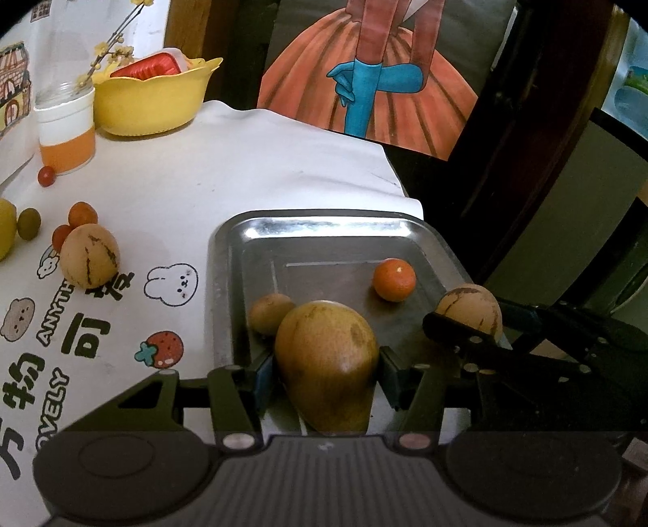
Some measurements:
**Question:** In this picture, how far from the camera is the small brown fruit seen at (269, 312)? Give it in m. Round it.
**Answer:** Around 0.17 m.

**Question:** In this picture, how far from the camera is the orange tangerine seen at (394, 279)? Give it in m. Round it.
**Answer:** Around 0.21 m.

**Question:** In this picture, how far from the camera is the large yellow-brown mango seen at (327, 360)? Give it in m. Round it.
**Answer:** Around 0.12 m.

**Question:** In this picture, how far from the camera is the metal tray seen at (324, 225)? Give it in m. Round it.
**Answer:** Around 0.26 m.

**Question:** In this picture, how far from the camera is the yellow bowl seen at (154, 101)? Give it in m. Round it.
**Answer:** Around 0.28 m.

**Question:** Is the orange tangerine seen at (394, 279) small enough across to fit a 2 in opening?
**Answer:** Yes.

